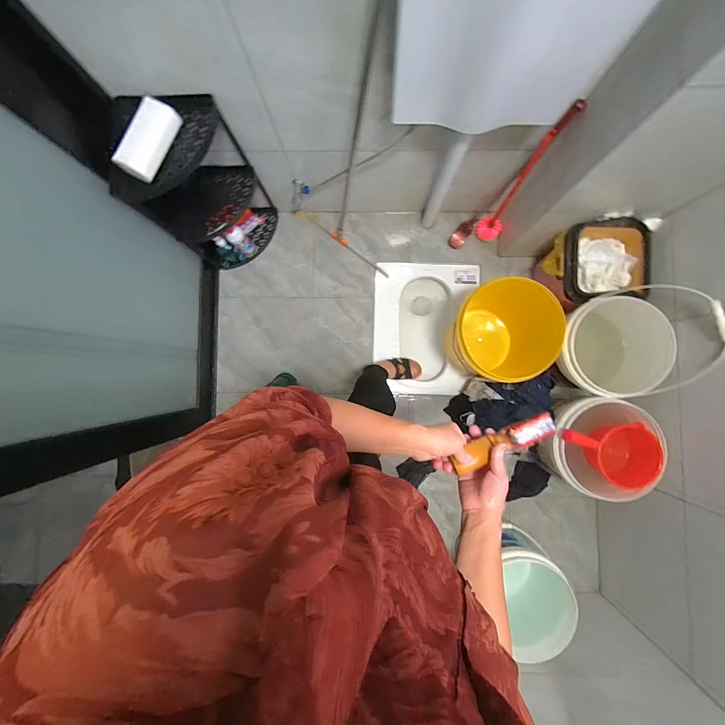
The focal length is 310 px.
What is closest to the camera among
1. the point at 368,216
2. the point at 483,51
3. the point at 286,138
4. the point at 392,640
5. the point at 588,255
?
the point at 392,640

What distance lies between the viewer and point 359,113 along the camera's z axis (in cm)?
73.5

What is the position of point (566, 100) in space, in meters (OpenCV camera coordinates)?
(0.450, -0.579, 0.681)

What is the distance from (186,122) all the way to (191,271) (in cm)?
46.1

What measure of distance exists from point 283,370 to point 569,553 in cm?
131.7

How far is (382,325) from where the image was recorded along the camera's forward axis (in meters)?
1.276

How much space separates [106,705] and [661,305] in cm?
125.8

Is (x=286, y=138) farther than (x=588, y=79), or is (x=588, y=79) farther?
(x=286, y=138)

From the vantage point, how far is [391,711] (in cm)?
11.6

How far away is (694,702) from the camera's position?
0.803m

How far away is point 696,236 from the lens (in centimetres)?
81.0

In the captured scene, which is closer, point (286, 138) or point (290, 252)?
point (286, 138)

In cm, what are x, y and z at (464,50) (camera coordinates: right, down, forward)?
(20.1, -61.4, 60.7)

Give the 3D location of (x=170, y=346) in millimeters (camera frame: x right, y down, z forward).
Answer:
(-645, -54, 1037)

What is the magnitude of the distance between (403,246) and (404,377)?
545mm

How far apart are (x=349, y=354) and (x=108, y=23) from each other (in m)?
1.031

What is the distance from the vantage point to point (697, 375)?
2.673ft

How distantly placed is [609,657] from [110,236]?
1.933 metres

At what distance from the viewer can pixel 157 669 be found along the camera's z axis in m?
0.087

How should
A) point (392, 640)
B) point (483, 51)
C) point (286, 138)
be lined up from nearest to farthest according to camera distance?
point (392, 640), point (483, 51), point (286, 138)

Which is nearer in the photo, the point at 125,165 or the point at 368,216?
the point at 125,165

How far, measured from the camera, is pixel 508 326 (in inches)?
43.78

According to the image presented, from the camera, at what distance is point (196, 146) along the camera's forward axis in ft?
2.561
